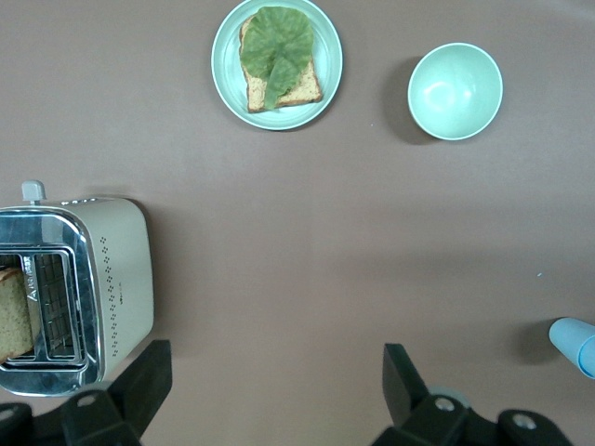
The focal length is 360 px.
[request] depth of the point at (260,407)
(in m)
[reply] 0.659 meters
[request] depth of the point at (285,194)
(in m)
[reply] 0.598 meters
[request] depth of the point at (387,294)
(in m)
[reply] 0.620 meters
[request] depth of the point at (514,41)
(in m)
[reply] 0.552 meters
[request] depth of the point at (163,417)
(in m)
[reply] 0.667 meters
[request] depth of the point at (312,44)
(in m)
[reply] 0.534 meters
